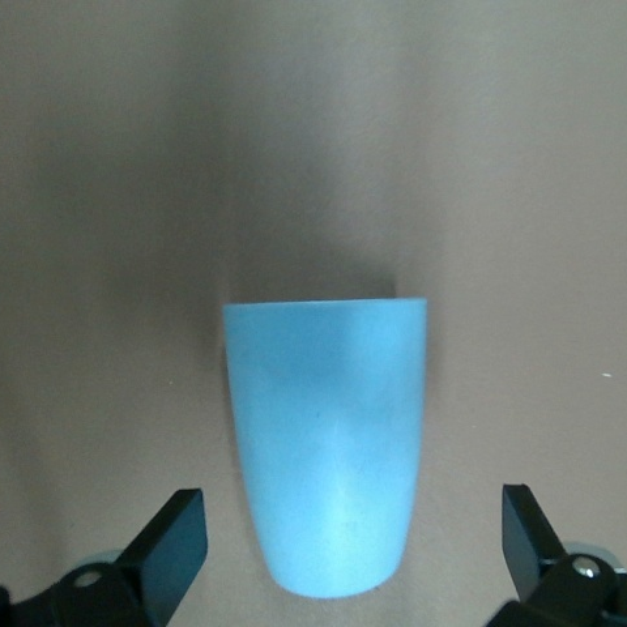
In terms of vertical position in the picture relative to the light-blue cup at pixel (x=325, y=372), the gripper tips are further down.
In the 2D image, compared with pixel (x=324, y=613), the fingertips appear higher.
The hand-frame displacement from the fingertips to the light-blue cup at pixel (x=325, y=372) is 1.0 cm left, 4.0 cm up and 0.8 cm forward.
